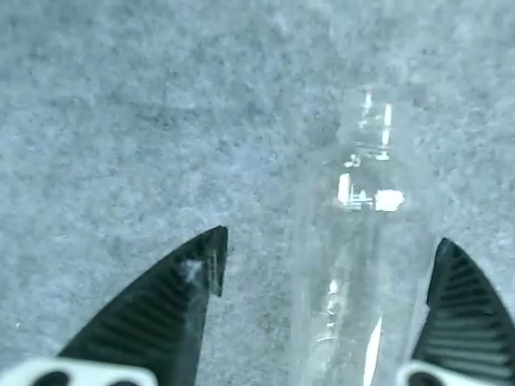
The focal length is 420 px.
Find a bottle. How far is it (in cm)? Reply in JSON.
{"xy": [364, 243], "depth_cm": 15.4}
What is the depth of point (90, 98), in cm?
13.5
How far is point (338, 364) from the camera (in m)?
0.18
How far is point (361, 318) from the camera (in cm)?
16.8
